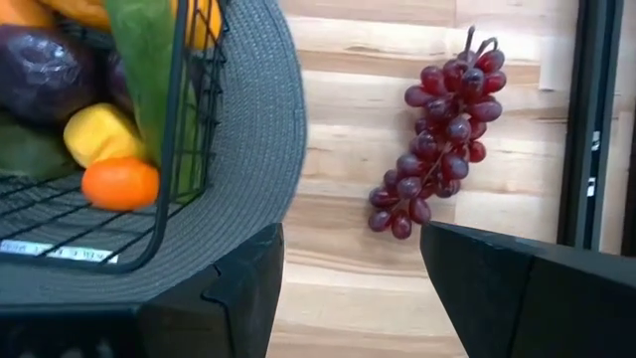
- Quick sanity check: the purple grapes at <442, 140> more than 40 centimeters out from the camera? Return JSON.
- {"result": false}
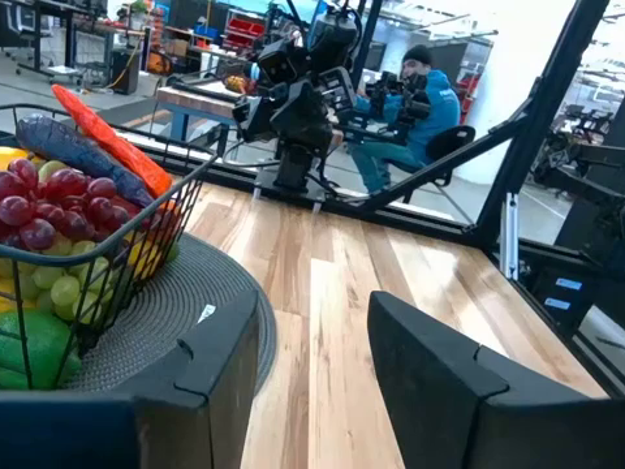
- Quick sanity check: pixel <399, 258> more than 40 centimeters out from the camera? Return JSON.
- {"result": true}
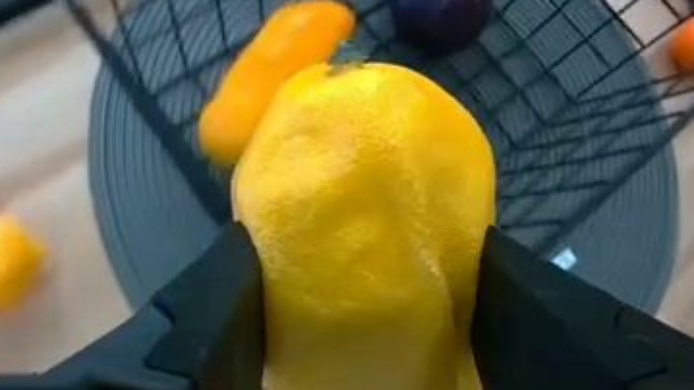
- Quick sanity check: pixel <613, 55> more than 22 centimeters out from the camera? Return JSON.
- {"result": true}
